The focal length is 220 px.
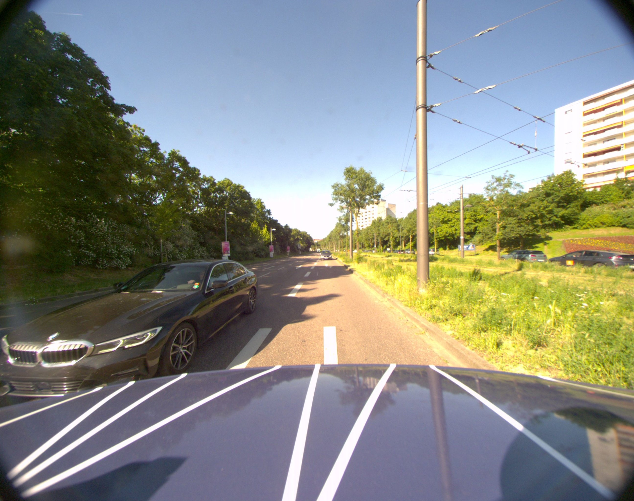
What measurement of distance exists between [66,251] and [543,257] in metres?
36.8

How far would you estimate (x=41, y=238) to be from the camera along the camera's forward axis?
39.0 ft

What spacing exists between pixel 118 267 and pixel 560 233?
185 ft

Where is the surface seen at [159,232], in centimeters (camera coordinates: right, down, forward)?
(-1232, -160, 1725)

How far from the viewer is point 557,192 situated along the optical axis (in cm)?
3454

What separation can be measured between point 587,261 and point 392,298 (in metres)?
17.4

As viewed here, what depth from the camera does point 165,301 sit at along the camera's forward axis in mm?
3426

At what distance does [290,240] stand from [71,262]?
61.5 metres

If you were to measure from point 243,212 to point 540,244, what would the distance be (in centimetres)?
4473

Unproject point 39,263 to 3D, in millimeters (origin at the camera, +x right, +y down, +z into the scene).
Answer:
(-14952, 544, 11941)

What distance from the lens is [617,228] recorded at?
3180 cm

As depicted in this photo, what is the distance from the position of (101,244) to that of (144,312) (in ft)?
53.2

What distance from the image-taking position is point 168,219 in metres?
19.9

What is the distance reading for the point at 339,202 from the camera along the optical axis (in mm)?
20574

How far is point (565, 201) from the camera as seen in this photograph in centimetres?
3859

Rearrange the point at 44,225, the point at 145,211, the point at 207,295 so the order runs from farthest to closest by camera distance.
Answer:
the point at 145,211 → the point at 44,225 → the point at 207,295

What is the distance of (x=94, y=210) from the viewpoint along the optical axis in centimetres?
1589

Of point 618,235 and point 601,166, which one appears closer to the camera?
point 618,235

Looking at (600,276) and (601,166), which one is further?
(601,166)

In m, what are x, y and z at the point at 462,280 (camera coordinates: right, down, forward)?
(6.24, 1.19, 9.62)

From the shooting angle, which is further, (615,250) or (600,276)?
(615,250)

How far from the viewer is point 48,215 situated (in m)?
14.2

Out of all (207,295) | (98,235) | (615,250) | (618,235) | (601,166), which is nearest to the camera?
(207,295)
